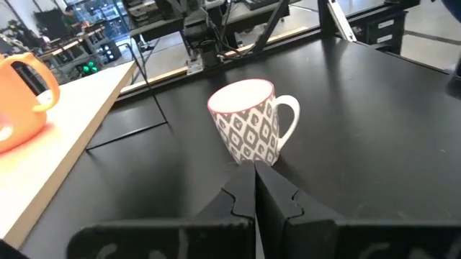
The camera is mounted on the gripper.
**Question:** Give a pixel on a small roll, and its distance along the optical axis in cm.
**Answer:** Not found

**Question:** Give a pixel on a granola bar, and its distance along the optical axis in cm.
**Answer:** Granola bar not found

